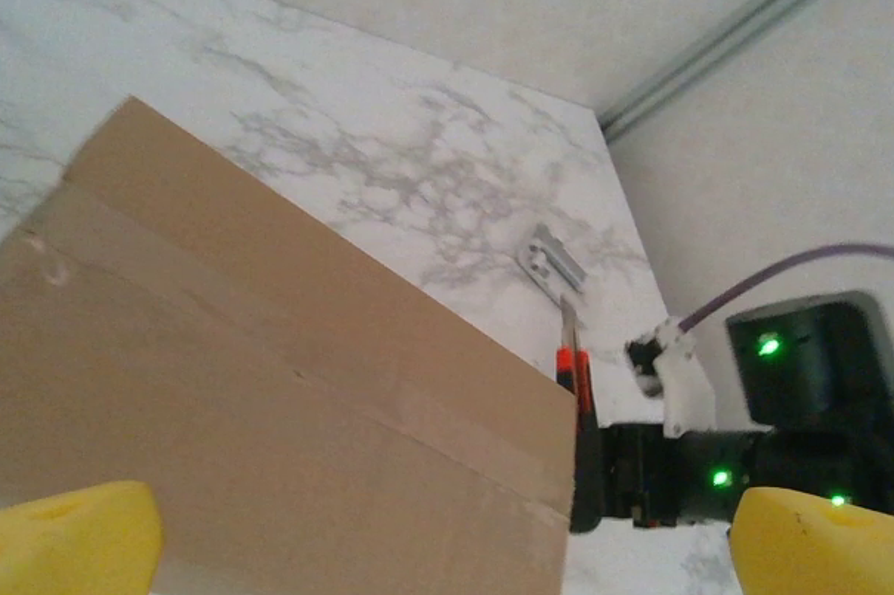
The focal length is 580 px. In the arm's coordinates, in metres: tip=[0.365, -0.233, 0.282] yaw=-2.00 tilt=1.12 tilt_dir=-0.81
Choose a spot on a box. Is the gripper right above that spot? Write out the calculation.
Box: pixel (355, 464)
Spot straight below the gripper: (231, 562)
Error right in the picture: about 0.037 m
Error up in the picture: about 0.035 m
Picture right, in the arm's axes = (cos(yaw), sin(yaw)) = (cos(-2.00), sin(-2.00)) = (-0.416, -0.909)
Picture up, in the arm's axes = (-sin(yaw), cos(yaw)) = (0.909, -0.416)
Move = error right * picture right + error up * picture up = 0.037 * (-0.416, -0.909) + 0.035 * (0.909, -0.416) = (0.016, -0.048) m
New position = tip + move = (0.365, -0.233) + (0.016, -0.048) = (0.381, -0.281) m
Distance to move = sqrt(0.016^2 + (-0.048)^2) = 0.051 m
Lined up (within 0.02 m)? 0.051 >= 0.02, so no
